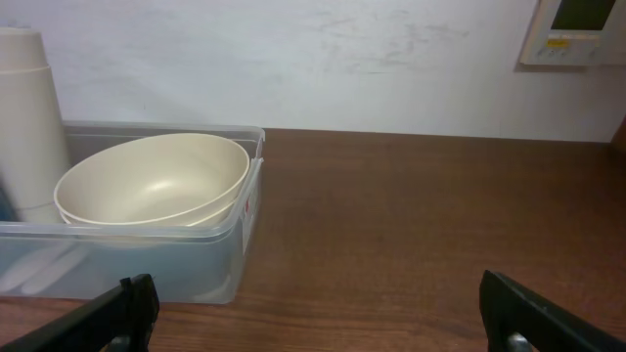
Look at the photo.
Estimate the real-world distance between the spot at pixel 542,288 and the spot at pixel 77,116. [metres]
About 0.814 metres

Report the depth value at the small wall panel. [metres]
About 0.502 metres

